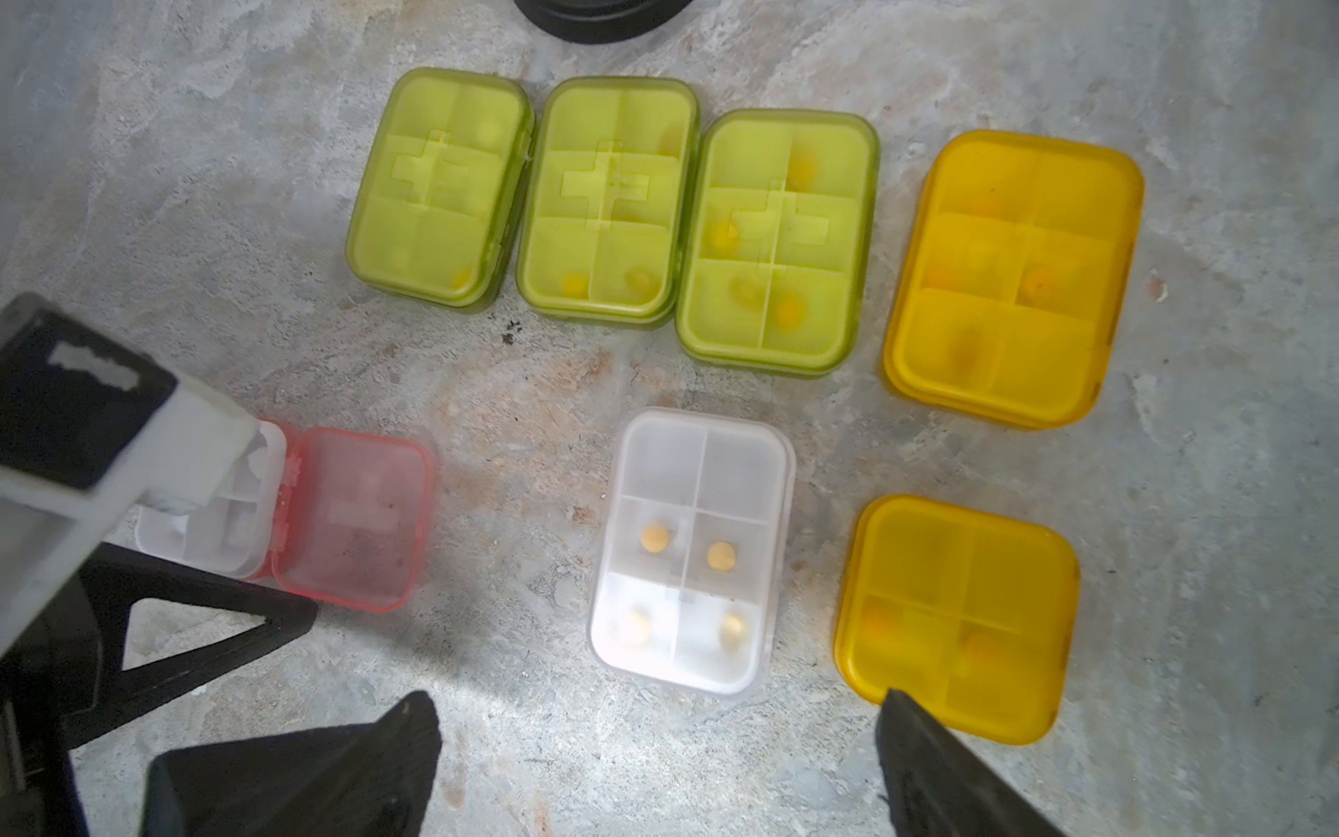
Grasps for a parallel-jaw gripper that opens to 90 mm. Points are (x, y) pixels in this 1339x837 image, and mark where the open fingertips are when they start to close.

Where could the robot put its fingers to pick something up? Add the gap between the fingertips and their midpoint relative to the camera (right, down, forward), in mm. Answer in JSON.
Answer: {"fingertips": [[588, 525], [803, 567]], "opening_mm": 90, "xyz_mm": [18, 39, 195]}

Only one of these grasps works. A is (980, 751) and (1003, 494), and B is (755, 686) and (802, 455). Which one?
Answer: A

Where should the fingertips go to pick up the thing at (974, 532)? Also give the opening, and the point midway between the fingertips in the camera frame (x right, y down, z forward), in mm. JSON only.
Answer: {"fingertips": [[945, 737], [950, 485]], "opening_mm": 87, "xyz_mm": [114, 58, 178]}

